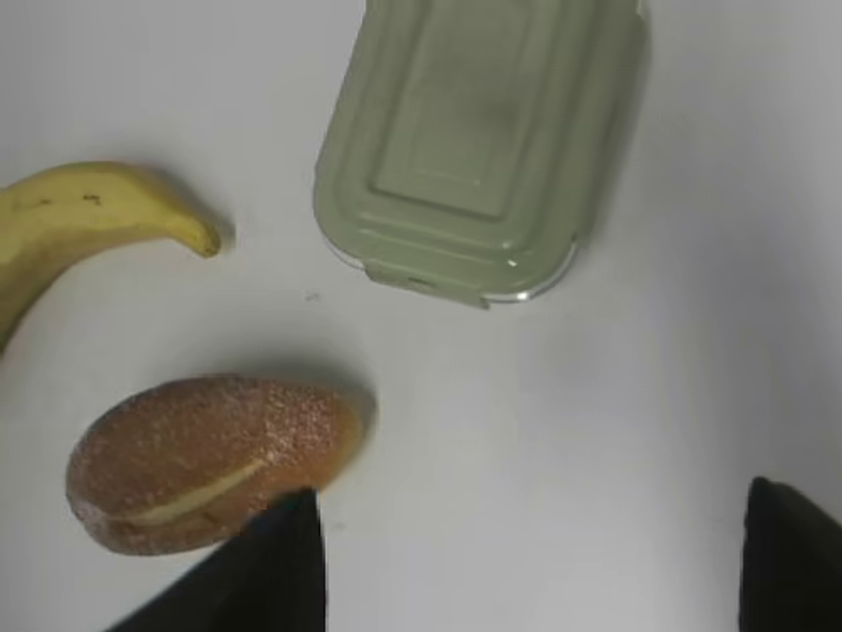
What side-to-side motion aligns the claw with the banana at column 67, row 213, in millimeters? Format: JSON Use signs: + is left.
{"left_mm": 188}
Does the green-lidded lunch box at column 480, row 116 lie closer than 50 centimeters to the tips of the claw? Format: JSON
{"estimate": true}
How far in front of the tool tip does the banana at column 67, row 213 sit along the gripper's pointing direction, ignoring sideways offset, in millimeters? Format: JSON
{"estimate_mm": 247}
